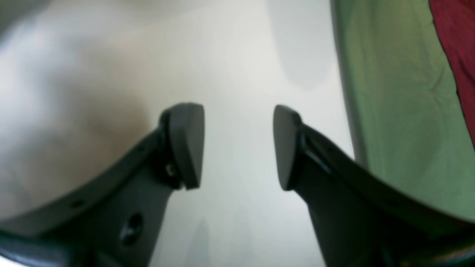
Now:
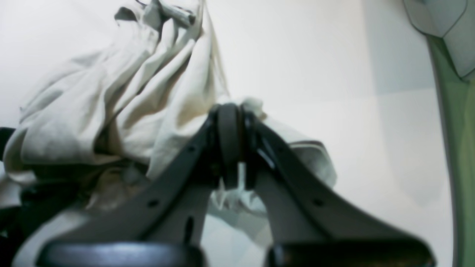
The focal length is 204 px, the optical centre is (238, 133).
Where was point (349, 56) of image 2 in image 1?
out of view
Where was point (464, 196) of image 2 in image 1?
[351, 74]
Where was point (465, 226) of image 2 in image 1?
[351, 100]
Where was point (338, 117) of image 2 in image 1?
[224, 21]
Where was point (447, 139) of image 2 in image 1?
[337, 22]
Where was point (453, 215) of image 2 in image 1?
[341, 93]
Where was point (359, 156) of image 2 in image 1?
[249, 59]
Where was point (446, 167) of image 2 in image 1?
[335, 50]
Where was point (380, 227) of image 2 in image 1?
on the gripper
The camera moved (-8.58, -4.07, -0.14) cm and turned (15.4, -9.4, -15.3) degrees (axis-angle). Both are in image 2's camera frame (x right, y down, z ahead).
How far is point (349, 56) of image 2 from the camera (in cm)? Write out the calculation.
Same point in image 1: out of view, so can't triangulate
Depth by eye: about 34.0 cm
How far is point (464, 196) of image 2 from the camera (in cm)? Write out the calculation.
Same point in image 1: (351, 74)
Lens distortion: too large to triangulate
Depth by eye: about 25.8 cm
